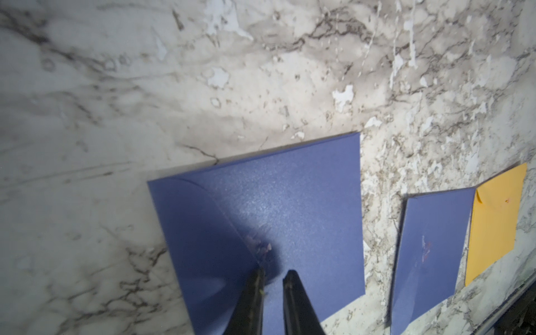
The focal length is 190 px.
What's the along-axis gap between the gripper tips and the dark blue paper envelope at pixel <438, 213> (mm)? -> 64 mm.
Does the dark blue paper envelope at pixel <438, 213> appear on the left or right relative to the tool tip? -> Right.
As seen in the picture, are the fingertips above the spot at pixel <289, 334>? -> Yes.
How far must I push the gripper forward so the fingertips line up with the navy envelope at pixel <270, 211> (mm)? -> 14 mm.
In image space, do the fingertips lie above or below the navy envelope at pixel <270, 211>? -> Below.
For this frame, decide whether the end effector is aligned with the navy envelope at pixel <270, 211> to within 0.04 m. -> Yes.
